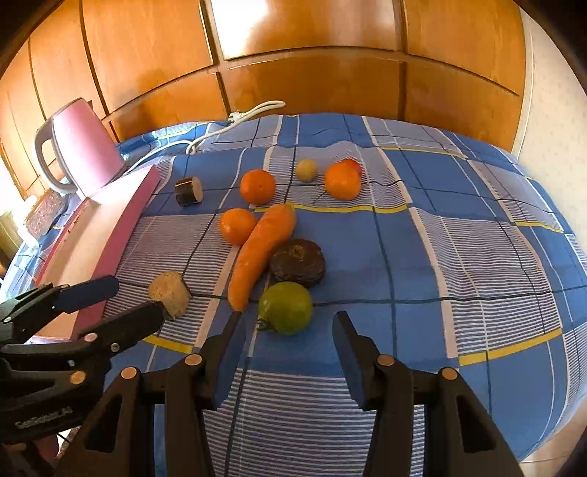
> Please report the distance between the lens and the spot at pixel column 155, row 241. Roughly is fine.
The depth is 22 centimeters.
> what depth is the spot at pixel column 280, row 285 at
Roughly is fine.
It's roughly 14 centimeters from the lens.
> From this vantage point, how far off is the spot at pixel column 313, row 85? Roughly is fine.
I'd estimate 37 centimeters.
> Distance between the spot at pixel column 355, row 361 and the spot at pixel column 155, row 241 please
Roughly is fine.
~24 centimeters
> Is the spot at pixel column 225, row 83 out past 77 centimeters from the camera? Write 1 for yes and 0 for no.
0
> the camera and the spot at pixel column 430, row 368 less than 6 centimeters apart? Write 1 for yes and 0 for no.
0
